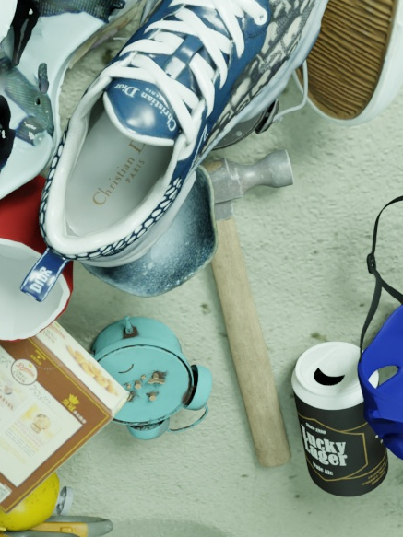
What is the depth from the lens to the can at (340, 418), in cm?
72.8
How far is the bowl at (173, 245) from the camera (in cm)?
58.9
